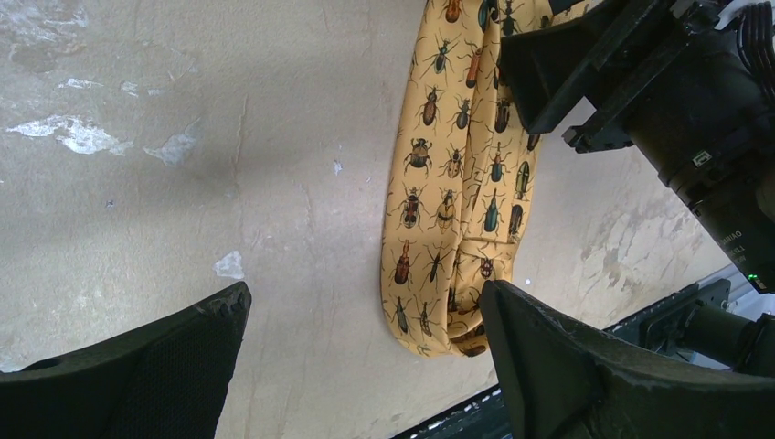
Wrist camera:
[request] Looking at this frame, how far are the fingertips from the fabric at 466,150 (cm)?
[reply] 15.7
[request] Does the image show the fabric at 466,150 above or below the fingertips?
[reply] above
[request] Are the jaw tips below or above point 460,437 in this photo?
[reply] above
